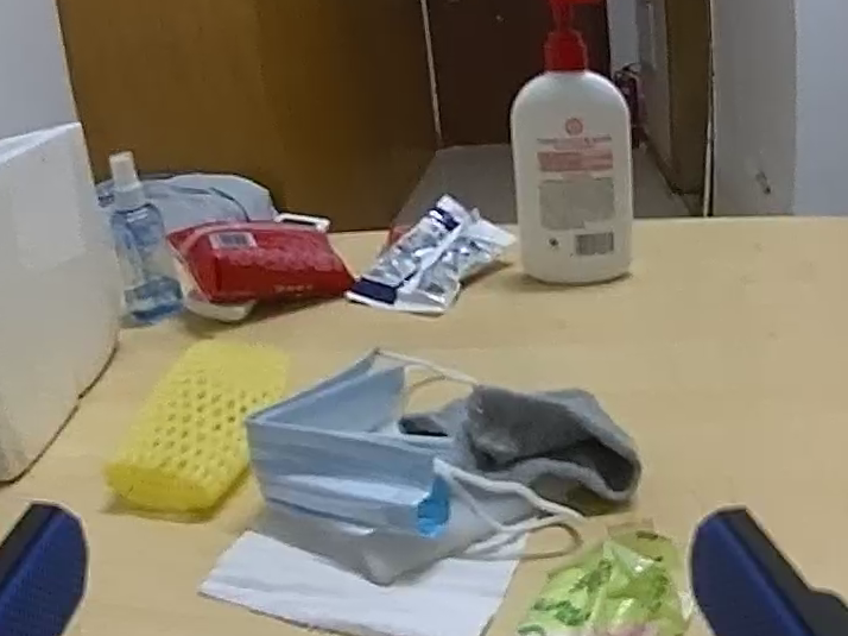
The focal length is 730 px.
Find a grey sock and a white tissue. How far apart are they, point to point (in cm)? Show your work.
Grey sock: pixel (546, 433), depth ≈ 29.8 cm
White tissue: pixel (350, 593), depth ≈ 26.1 cm
Offset in the image plane ≈ 9.8 cm
Depth offset = 29.8 - 26.1 = 3.7 cm
Straight-line distance = √(offset in the image plane² + depth offset²) = √(9.8² + 3.7²) = 10.5 cm
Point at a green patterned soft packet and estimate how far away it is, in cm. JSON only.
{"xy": [594, 635], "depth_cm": 20.0}
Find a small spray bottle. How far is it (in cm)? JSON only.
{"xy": [137, 254], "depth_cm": 52.1}
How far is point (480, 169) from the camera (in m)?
3.736
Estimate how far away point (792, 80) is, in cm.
140.9
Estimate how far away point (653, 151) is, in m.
3.538
